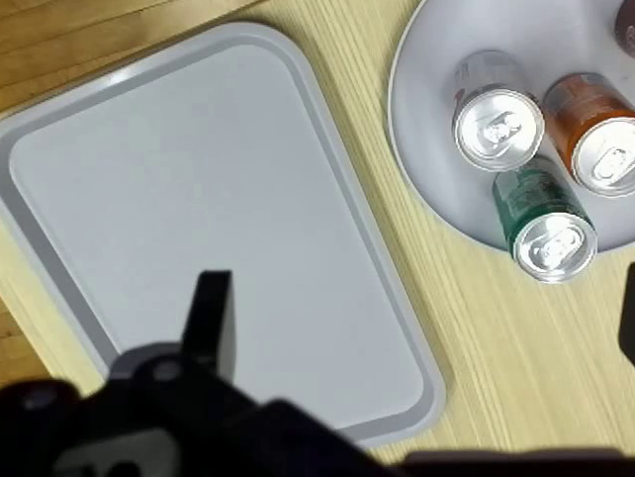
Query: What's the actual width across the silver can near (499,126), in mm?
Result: It measures about 49 millimetres.
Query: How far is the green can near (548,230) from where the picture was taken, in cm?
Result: Estimated at 48.3 centimetres.
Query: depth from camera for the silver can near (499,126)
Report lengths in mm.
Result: 457 millimetres from the camera.
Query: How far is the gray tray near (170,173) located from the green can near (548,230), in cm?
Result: My estimate is 30.6 centimetres.
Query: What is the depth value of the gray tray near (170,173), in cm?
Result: Maybe 61.1 centimetres.
